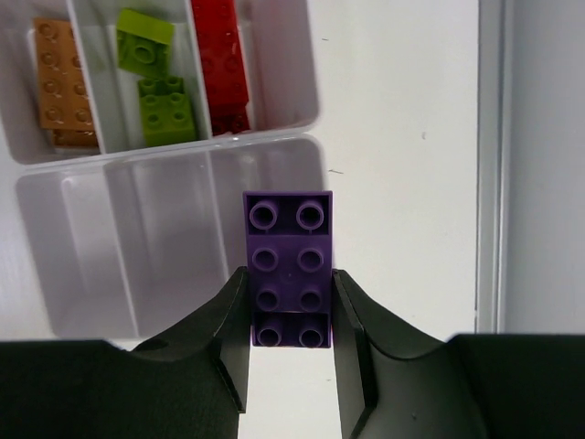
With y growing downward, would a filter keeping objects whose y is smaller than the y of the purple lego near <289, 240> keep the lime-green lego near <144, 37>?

yes

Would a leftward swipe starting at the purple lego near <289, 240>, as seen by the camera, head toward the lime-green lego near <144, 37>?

yes

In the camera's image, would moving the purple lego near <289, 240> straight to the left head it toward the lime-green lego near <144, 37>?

yes

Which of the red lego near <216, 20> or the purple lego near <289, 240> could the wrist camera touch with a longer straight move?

the red lego

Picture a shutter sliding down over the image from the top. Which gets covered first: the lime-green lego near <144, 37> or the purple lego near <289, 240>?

the lime-green lego

